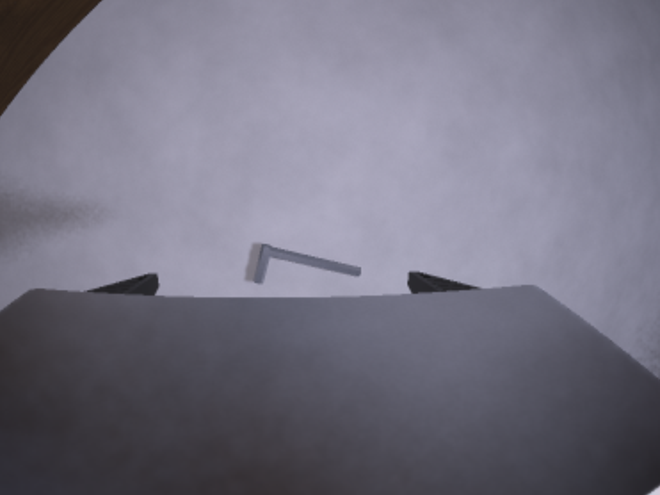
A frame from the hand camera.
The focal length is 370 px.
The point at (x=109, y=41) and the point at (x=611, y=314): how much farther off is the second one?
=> 13.9 cm
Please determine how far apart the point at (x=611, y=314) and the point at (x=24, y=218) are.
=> 64.6 cm
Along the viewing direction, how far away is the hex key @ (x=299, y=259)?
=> 28.1 cm
